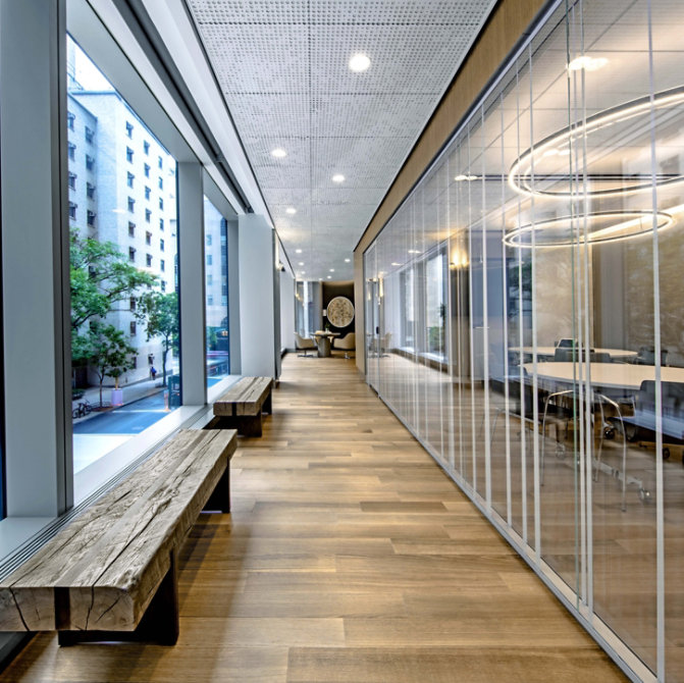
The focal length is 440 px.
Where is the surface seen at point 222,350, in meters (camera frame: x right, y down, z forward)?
(-1.88, 0.14, 6.91)

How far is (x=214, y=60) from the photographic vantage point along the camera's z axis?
3041mm

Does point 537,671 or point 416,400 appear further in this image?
point 416,400

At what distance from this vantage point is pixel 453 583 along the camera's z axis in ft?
6.69

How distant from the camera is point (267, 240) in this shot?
794cm

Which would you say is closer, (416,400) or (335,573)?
(335,573)

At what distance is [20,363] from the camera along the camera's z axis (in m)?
1.86

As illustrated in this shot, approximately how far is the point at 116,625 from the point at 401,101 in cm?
384

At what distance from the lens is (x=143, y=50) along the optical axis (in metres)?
2.72

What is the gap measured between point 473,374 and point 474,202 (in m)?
1.14

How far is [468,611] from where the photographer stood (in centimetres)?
184

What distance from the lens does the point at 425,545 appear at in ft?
7.85

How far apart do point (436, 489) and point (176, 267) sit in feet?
10.6

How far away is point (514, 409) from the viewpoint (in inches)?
91.0

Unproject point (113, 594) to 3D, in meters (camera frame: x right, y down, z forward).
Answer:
(-0.63, 0.70, 1.20)

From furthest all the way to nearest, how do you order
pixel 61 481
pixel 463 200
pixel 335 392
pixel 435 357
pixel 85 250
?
pixel 335 392 > pixel 435 357 > pixel 463 200 > pixel 85 250 > pixel 61 481

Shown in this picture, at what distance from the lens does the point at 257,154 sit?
4.82m

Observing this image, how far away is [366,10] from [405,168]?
2571mm

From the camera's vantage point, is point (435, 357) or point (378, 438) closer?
point (435, 357)

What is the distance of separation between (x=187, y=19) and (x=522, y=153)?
2113 mm

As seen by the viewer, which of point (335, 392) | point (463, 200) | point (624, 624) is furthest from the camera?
point (335, 392)

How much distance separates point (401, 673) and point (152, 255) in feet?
11.3

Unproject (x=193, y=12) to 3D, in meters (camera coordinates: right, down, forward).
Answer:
(-0.88, -1.94, 2.58)
